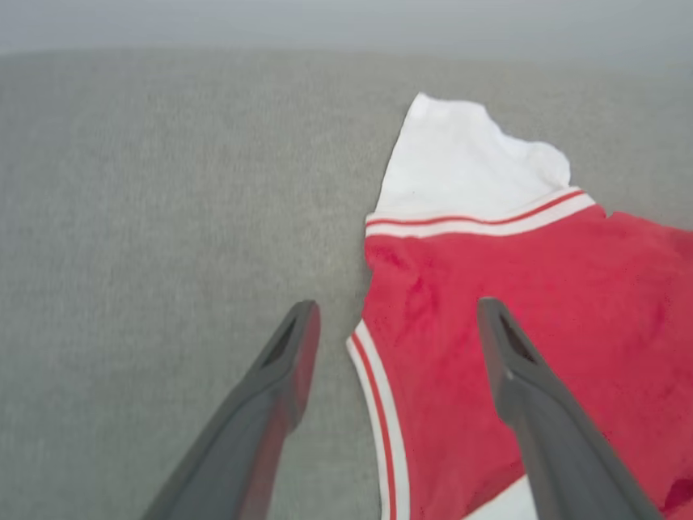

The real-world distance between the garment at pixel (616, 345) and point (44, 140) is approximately 38.9 cm.
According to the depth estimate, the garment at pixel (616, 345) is 21.7 cm from the camera.
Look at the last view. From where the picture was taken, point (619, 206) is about 27.5 cm away.
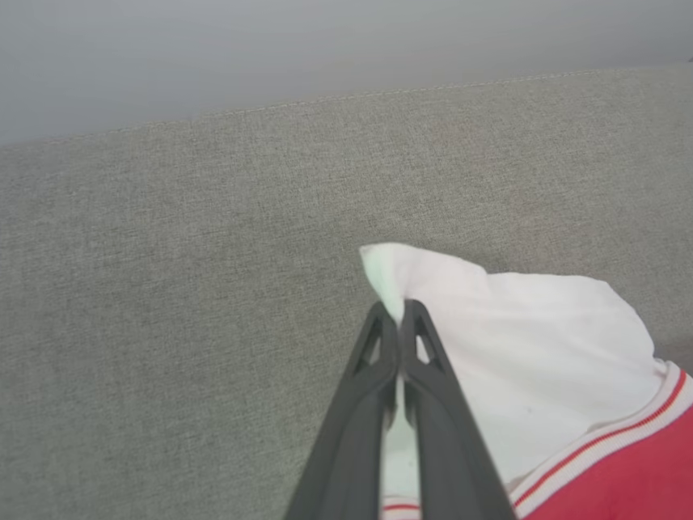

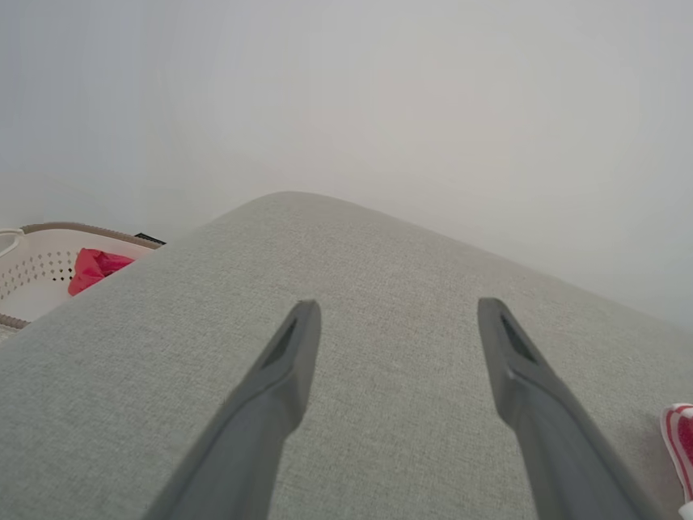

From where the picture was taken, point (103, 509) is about 19.1 cm away.
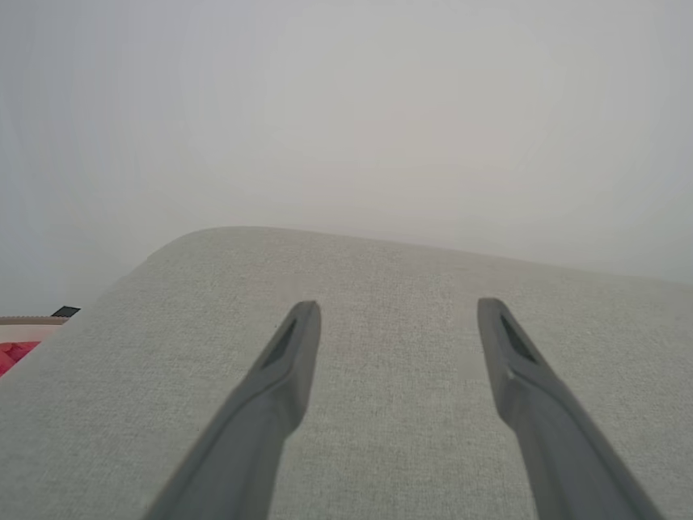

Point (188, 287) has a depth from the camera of 39.0 cm.
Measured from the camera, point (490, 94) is 55.6 cm away.
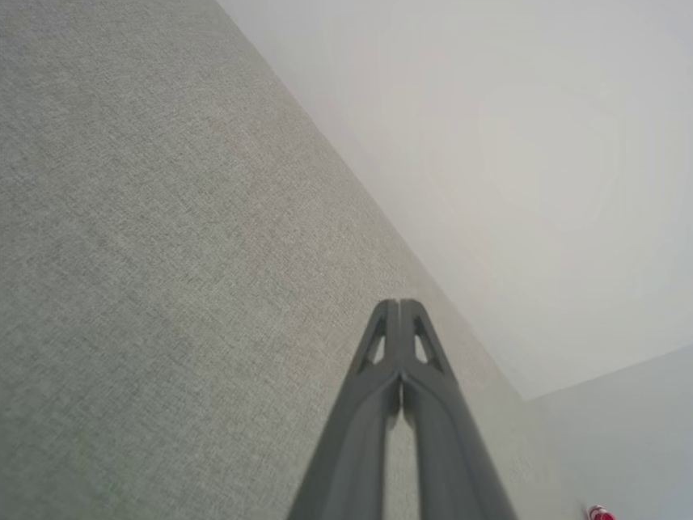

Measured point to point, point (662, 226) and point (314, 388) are 57.9 cm apart.
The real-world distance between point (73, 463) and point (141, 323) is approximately 5.5 cm.
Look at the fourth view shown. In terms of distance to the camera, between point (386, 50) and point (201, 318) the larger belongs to point (386, 50).
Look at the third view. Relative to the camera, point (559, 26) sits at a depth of 50.5 cm.
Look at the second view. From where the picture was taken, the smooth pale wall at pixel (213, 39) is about 36.2 cm away.
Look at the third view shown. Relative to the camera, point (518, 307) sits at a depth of 38.3 cm.
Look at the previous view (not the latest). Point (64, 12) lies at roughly 60.7 cm from the camera.
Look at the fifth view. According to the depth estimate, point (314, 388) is 23.3 cm from the camera.
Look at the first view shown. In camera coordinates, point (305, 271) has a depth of 24.4 cm.
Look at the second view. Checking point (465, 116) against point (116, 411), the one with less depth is point (116, 411).
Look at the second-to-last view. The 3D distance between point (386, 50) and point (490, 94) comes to 16.5 cm.
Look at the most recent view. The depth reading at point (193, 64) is 30.2 cm.
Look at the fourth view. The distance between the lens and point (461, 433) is 24.6 cm.
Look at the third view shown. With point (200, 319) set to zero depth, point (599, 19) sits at 18.0 cm.
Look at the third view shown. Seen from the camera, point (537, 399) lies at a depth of 6.7 cm.
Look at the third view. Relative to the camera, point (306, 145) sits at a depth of 74.6 cm.
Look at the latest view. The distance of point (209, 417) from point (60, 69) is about 18.5 cm.
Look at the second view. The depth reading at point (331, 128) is 25.4 cm.
